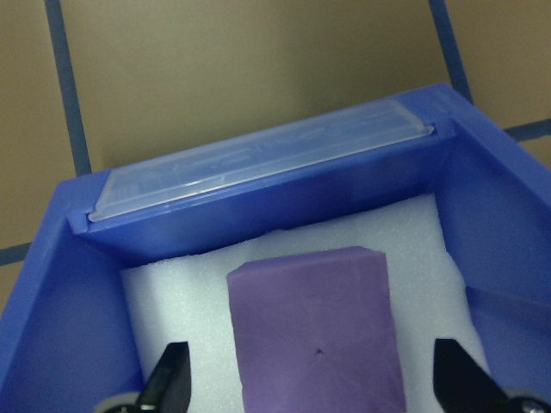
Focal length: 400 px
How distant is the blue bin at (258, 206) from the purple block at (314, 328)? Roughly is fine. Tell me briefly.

The distance is about 7 cm.

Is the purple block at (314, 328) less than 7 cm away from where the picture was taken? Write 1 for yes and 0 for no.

0

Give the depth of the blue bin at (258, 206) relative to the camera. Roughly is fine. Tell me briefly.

That's 19 cm.

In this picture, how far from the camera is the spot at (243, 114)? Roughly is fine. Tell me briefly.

It's about 25 cm away.

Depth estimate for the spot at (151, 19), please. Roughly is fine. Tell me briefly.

Looks like 26 cm.

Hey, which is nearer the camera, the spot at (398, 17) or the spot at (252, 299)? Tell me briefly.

Should be the spot at (252, 299).

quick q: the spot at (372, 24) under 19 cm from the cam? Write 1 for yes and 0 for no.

0

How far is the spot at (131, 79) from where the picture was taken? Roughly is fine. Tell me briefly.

It's roughly 25 cm from the lens.

